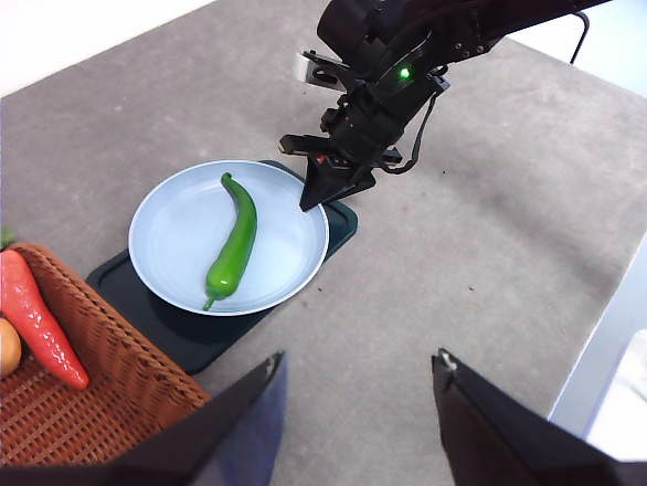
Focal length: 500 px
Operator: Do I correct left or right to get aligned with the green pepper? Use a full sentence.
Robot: In the photo, the green pepper is found to the left of the gripper.
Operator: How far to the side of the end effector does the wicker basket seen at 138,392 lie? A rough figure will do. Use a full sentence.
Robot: The off-center distance of the wicker basket from the gripper centerline is 187 millimetres to the left.
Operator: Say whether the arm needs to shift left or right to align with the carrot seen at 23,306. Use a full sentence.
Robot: For alignment with the carrot seen at 23,306, the direction of travel is left.
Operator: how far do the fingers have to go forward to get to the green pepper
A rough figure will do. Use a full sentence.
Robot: Measured along the approach axis, the fingertips are short of the green pepper by 359 millimetres.
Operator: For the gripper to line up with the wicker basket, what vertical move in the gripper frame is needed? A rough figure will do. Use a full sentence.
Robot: Aligning the fingers with the wicker basket, as seen in the wrist camera, takes a vertical move of 177 millimetres down.
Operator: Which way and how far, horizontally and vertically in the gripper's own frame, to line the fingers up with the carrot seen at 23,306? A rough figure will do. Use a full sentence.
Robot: The sideways and vertical offset from the gripper's axis to the carrot seen at 23,306 is 291 millimetres to the left and 113 millimetres down.
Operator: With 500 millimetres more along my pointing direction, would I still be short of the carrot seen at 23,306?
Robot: no
